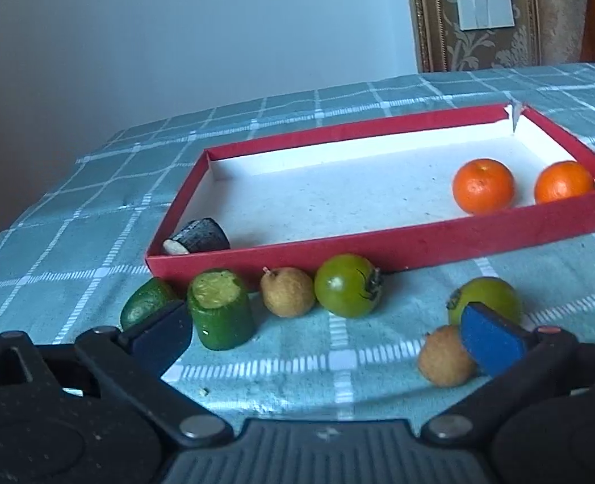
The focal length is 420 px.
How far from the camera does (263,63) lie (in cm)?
86.2

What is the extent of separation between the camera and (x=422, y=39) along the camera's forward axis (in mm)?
835

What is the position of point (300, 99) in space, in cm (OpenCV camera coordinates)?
(0.2, -22.8, 65.6)

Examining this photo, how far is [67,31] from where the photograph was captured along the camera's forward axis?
0.729 m

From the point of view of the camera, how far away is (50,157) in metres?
0.840

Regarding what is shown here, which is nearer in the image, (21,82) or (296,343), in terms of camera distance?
(296,343)

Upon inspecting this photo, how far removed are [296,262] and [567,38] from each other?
1.270 meters

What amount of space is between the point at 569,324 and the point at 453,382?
7.3cm

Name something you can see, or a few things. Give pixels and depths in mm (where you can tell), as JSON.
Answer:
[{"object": "small green fruit", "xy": [145, 299], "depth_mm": 227}, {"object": "longan", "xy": [288, 292], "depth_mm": 220}, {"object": "red tray", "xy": [397, 240], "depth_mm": 229}, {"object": "green tomato", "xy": [347, 286], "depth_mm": 207}, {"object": "checked green tablecloth", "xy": [339, 114]}]

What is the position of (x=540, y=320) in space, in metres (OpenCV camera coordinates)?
(0.121, 0.042, 0.187)

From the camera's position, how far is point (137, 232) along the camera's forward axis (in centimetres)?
35.3

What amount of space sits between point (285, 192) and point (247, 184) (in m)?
0.047

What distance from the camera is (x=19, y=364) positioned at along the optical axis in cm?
8.0

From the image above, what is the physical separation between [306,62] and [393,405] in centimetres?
84.9

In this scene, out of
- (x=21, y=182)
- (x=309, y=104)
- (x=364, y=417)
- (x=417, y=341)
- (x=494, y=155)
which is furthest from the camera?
(x=21, y=182)

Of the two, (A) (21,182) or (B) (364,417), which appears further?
(A) (21,182)

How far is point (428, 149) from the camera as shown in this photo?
15.13 inches

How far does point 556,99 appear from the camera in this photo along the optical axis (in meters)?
0.473
